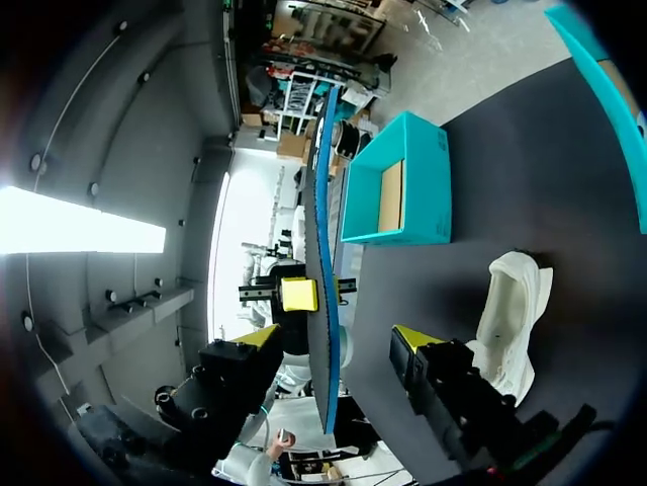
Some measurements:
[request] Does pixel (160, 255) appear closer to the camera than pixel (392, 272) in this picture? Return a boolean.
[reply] False
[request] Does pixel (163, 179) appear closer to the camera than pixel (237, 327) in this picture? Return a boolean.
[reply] True
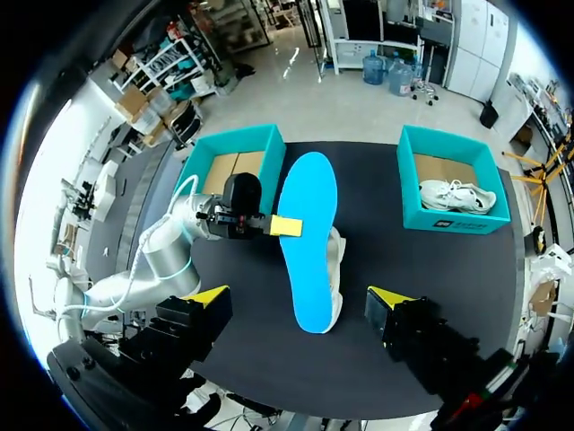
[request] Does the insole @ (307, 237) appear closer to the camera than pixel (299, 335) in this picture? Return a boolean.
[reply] True
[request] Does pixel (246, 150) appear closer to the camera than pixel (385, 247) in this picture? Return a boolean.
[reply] False
